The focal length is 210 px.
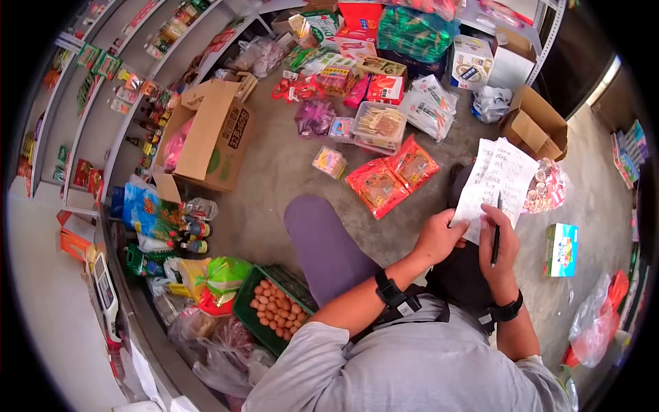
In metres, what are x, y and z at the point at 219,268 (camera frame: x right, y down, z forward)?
(-0.541, 0.271, 0.892)

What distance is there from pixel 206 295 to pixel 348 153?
1042 mm

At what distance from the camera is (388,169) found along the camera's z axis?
2.948 ft

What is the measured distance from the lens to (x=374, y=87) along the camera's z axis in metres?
0.90

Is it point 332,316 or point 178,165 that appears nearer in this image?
point 332,316

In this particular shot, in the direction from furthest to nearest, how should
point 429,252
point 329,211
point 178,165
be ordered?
point 178,165
point 329,211
point 429,252

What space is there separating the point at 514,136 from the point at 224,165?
1.53 meters

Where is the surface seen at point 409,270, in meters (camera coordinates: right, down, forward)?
(0.137, 0.103, 0.343)

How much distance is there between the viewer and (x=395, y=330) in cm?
32.1

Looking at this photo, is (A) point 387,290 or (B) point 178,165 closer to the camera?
(A) point 387,290

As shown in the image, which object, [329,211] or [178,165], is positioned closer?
[329,211]

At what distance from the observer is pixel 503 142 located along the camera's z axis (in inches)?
10.84

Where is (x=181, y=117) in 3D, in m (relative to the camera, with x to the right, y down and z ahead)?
(-0.993, -0.624, 1.030)

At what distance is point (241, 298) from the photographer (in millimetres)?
939

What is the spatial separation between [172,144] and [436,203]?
1484 mm

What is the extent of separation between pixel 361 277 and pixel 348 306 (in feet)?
0.39

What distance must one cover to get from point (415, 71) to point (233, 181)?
1.25 metres

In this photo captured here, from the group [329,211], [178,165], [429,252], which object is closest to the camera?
[429,252]

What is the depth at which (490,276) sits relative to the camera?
273 mm

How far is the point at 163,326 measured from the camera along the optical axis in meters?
1.10

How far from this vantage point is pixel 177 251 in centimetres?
117.0

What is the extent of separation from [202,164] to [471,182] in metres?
1.04

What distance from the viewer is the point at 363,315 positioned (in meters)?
0.35
